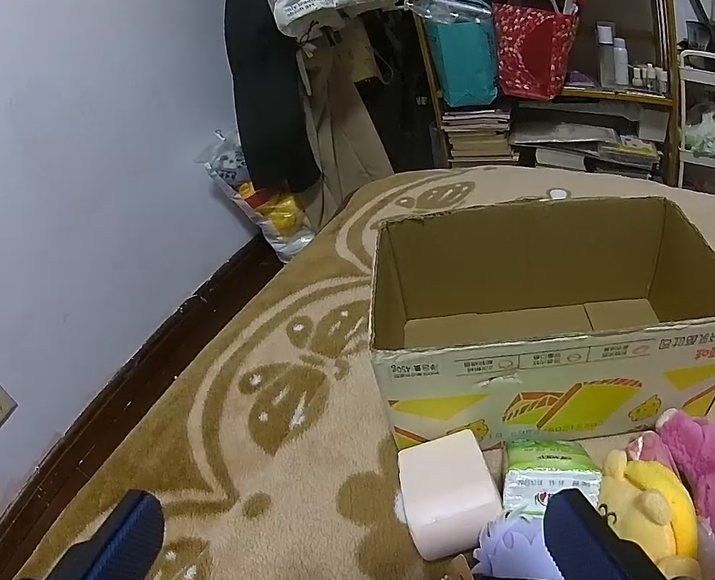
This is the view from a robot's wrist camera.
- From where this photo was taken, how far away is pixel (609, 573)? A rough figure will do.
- ~0.06 m.
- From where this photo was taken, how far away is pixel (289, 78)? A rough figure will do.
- ~1.07 m.
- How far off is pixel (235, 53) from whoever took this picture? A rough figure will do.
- ~1.06 m.
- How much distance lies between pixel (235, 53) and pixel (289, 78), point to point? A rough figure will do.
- ~0.17 m.
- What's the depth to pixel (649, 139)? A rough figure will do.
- ~1.03 m.
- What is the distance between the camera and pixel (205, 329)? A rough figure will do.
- ~1.30 m.
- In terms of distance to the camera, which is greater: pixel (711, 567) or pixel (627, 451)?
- Pixel (627, 451).
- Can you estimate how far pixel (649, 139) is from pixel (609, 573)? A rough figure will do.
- ~1.34 m.
